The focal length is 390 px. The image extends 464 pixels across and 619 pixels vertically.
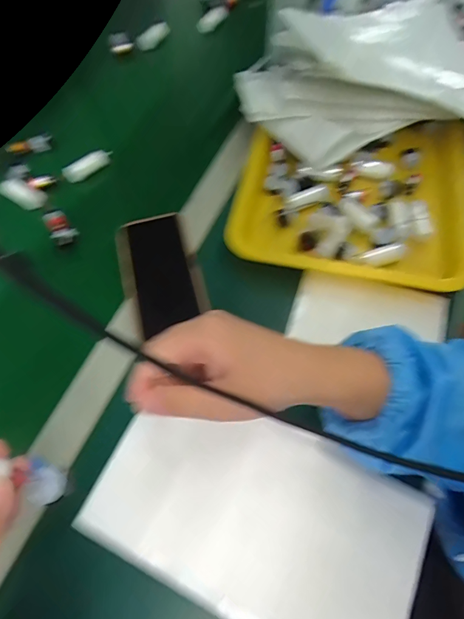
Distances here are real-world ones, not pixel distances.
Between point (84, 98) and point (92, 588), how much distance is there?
3.050 ft

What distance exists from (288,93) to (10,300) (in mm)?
429

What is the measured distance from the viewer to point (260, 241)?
1.418ft

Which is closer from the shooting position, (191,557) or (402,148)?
(191,557)

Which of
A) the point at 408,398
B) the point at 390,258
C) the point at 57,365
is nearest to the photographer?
the point at 408,398

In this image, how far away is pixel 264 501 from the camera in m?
0.328

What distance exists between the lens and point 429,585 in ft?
1.031

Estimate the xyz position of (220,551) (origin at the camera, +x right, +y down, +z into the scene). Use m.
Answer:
(-0.010, 0.196, 0.313)

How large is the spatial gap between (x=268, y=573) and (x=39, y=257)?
0.412 m

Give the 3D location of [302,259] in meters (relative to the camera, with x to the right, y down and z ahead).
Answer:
(0.075, -0.053, 0.413)

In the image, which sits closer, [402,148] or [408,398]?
[408,398]

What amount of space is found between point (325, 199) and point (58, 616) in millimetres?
468

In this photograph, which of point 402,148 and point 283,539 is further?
point 402,148

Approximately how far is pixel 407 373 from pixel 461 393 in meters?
0.045

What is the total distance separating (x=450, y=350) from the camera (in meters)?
0.308

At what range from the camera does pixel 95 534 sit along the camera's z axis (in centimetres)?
31.0

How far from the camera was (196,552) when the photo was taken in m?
0.312

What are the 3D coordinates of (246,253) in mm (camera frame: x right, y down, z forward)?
(16, -61, 421)

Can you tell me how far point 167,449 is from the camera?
1.114ft

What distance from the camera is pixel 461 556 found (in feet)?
1.033

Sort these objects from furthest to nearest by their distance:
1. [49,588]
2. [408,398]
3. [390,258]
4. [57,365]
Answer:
[57,365] > [390,258] > [49,588] > [408,398]

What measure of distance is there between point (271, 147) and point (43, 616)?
1.700 feet

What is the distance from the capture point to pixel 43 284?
1.536 feet
